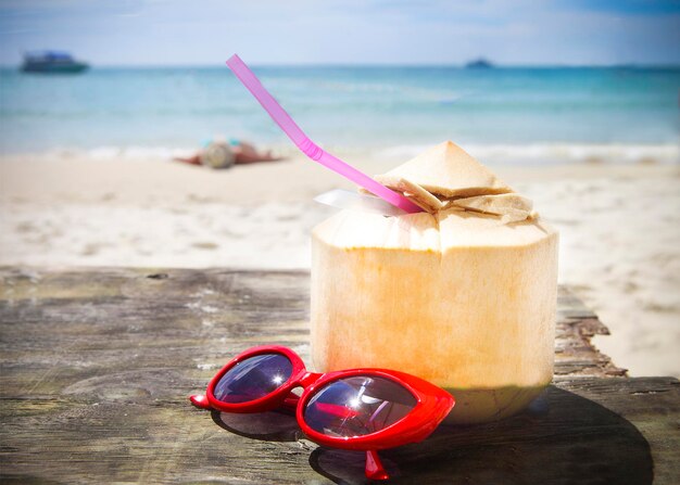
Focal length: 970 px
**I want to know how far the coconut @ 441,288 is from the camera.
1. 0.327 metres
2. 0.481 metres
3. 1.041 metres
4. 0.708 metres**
2

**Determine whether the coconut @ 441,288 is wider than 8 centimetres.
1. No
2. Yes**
2

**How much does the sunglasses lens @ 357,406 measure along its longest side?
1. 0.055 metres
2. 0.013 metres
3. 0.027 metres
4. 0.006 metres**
1

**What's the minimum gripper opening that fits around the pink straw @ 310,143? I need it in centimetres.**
0.7 centimetres

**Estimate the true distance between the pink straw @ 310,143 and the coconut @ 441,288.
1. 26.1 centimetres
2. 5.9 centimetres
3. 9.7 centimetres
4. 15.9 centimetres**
3

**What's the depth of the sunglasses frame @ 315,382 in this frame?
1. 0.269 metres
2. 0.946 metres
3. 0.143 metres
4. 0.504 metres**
4

